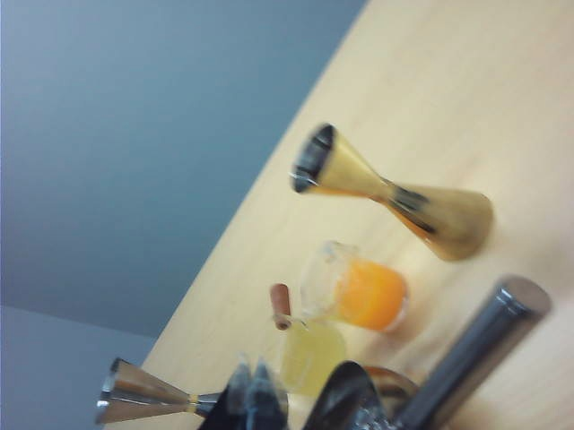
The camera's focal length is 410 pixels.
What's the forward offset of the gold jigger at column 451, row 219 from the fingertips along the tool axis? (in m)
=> Approximately 0.159 meters
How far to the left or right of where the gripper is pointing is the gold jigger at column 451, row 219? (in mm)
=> Right: 107 millimeters
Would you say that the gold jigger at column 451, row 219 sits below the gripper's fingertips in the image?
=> No
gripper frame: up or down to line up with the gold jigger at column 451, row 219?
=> Down
